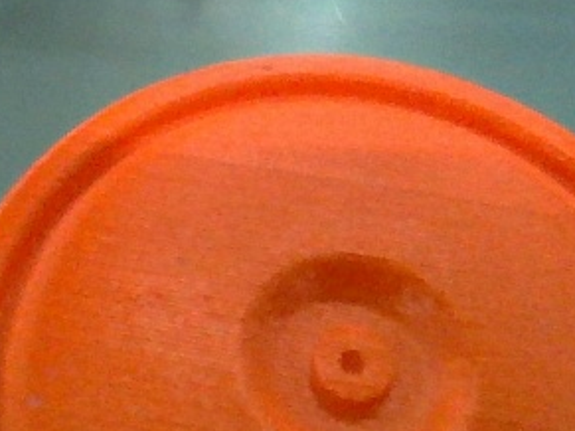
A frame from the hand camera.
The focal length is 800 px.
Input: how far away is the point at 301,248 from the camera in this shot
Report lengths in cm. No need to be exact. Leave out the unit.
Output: 8
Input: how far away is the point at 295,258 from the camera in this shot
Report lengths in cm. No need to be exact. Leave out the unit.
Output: 8
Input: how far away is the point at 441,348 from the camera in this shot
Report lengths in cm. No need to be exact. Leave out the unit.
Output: 8
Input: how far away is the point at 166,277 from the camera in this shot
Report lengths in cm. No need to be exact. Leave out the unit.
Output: 8
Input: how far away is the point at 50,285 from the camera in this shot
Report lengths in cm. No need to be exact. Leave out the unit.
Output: 7
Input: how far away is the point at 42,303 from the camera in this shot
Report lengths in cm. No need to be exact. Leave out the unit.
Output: 7
